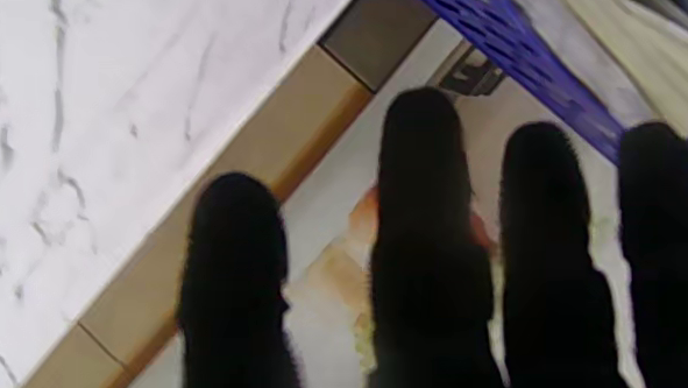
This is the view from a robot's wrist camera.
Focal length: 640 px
3D distance between pixel column 179, row 28 and pixel column 655, row 170 (millimeters): 280
depth reading for pixel column 103, row 154 (millimeters): 376
pixel column 57, row 146 vs pixel column 238, row 85 farther: pixel column 238, row 85
